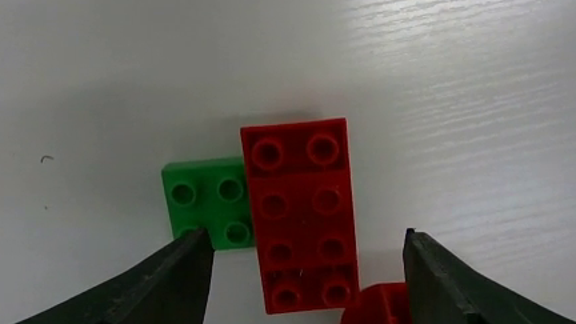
<question>To pick up the red lego brick at (295, 162), how wide is it across (inches)?</question>
<answer>1.2</answer>
<question>From the camera, how far is the red lego brick at (295, 162) (inches)?</question>
<answer>6.2</answer>
<question>Depth reading at the green brick at (204, 191) (inches)?</question>
<answer>7.0</answer>
